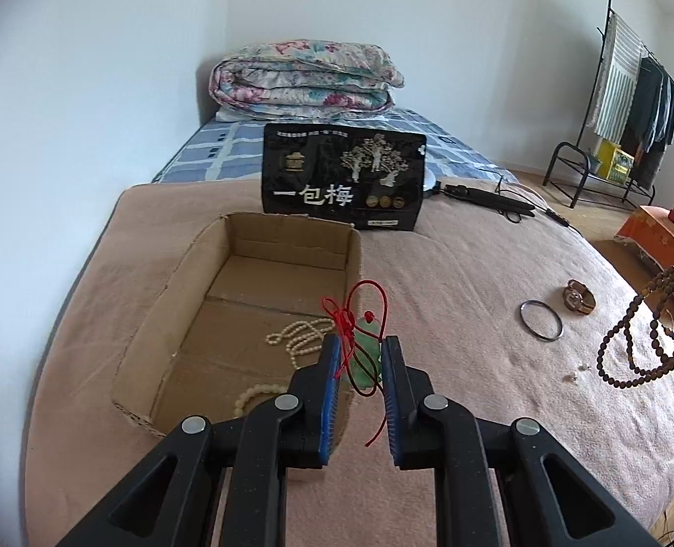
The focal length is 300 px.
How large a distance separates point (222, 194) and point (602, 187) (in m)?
2.964

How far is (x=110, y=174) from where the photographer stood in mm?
410

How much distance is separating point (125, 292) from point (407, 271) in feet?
1.198

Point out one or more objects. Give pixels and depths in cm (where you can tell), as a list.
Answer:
- pale bead necklace [299,338]
- folded quilt [304,80]: 95.2 cm
- open cardboard box [181,272]: 27.0 cm
- green pendant [365,360]: 12.2 cm
- red cord [358,309]
- pale bead bracelet [254,397]

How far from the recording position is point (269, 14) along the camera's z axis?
1.055m

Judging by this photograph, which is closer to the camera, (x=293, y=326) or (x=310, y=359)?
(x=310, y=359)

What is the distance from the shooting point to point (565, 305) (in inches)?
13.83

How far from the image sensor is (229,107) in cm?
94.8

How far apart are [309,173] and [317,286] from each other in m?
0.166

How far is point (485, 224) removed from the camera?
0.510m

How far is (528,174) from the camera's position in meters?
1.854

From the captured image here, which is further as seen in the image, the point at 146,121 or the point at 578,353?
the point at 146,121

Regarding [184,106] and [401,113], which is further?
[401,113]

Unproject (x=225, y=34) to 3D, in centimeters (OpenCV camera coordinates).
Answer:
(-58.1, -117.4, 108.1)

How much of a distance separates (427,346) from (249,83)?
3.465 ft

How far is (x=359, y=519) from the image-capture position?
169 millimetres

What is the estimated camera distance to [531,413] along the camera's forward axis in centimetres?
23.3

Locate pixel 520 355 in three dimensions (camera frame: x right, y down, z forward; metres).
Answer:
(0.205, 0.095, 0.289)
